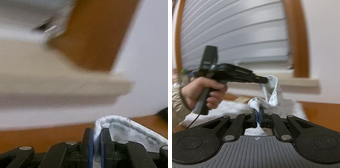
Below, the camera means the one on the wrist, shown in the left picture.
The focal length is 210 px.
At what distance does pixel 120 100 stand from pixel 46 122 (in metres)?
0.169

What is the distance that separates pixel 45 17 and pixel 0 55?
129 millimetres

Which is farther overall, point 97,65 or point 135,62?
point 135,62

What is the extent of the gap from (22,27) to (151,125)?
377 millimetres

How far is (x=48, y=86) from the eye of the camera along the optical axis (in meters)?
0.271

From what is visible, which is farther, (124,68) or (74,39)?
(124,68)

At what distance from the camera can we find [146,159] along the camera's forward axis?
8.6 centimetres

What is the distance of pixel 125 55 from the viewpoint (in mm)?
374

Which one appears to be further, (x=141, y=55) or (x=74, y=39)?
(x=141, y=55)

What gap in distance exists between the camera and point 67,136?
13.94 inches

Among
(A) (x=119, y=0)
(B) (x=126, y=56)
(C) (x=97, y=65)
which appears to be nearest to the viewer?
(A) (x=119, y=0)

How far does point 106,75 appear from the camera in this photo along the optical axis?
13.60 inches

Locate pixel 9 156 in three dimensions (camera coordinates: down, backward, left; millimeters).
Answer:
(34, -91, 36)

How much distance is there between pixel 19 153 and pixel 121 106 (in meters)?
0.376

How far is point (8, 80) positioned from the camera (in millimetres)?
234

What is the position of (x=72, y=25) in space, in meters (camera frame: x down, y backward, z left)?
(-0.093, -0.326, 0.018)

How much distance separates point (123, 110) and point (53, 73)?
242mm

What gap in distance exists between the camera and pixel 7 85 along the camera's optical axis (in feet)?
0.771

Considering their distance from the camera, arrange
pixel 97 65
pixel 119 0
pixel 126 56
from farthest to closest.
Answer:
1. pixel 126 56
2. pixel 97 65
3. pixel 119 0

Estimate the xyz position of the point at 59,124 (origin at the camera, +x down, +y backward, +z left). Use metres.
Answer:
(0.073, -0.372, 0.045)

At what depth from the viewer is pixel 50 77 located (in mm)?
267

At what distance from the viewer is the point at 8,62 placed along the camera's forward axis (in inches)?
10.24

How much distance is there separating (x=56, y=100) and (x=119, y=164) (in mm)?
248
